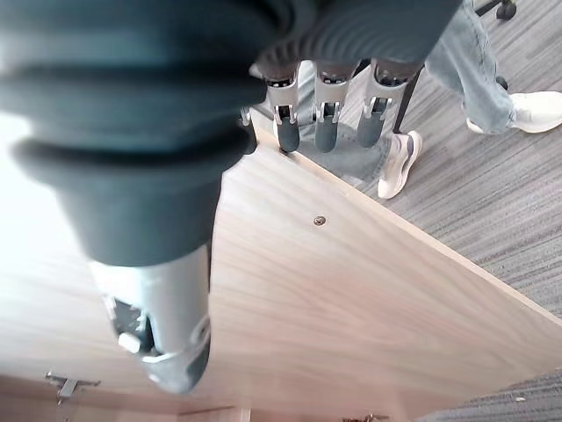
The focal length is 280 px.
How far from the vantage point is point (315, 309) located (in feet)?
0.952

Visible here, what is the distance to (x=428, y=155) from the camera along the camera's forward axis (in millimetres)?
1052

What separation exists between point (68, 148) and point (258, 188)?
13.5 centimetres

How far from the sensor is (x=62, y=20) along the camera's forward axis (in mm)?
40

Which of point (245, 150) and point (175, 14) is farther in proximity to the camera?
point (245, 150)

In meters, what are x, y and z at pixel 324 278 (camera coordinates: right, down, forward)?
(0.052, 0.049, 0.254)

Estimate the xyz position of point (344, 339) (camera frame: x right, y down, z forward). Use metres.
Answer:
(0.094, 0.142, 0.341)

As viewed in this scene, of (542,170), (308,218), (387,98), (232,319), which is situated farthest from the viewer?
(542,170)

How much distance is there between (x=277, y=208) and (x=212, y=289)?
0.358 feet

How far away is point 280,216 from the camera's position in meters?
0.201

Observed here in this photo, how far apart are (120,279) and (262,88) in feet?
0.188

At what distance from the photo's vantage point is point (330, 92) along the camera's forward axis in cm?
15.5

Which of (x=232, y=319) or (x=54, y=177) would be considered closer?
(x=54, y=177)

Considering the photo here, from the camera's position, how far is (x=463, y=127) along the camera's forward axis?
985mm

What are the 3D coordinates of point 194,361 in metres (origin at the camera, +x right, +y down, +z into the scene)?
(-0.024, 0.045, 0.091)

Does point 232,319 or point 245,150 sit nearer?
point 245,150

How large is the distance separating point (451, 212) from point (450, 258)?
82.0 centimetres

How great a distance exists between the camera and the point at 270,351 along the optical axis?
35.2 centimetres

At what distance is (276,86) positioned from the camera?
13.9cm

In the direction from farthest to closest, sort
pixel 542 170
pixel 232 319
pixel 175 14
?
pixel 542 170 > pixel 232 319 > pixel 175 14

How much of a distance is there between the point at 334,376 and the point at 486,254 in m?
0.682

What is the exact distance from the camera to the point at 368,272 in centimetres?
25.0

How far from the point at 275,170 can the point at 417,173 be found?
1.064m
